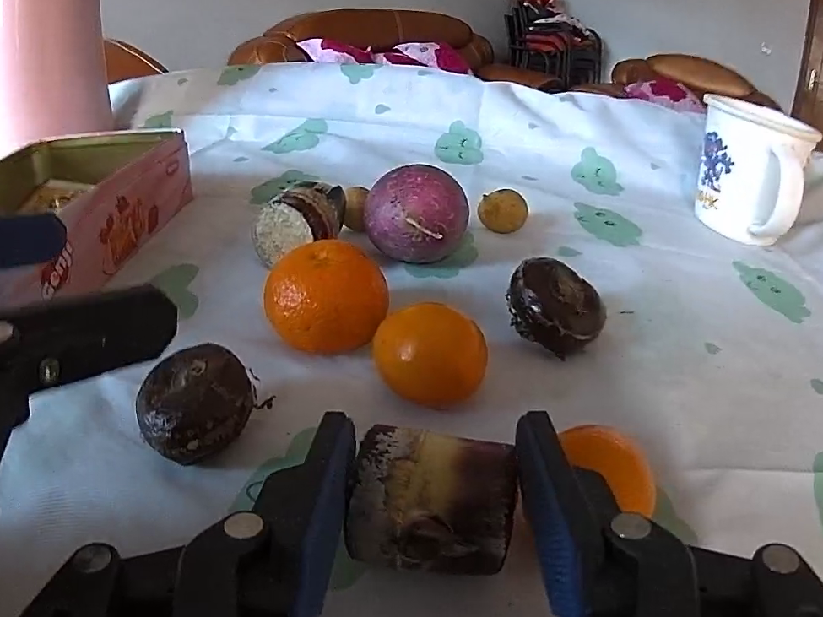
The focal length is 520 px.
### From the camera's view, compared with the dark fruit @ 554,304, is the purple round fruit @ 418,205 right or left?
A: left
B: right
A

### Is the white mug farther from the camera than the dark fruit @ 554,304? Choose farther if so, closer if not.
A: farther
B: closer
A

### Would the purple round fruit @ 418,205 turn out narrow enough for fingers spreading to 1 inch?
A: No
B: Yes
A

### In terms of the image's left and right, which way does the purple round fruit @ 418,205 go to reach the white mug?
A: right
B: left
A

### Considering only the image's vertical axis, to reach the dark fruit @ 554,304, which way does the white mug need to move?
A: up
B: down
B

### If the robot picked up the purple round fruit @ 418,205, which way would it have to carry it in the image to reach the dark fruit @ 554,304, down or up?
A: up
B: down
B

### I'm curious, is the dark fruit @ 554,304 wider than 1.2 inches?
A: Yes
B: No
A

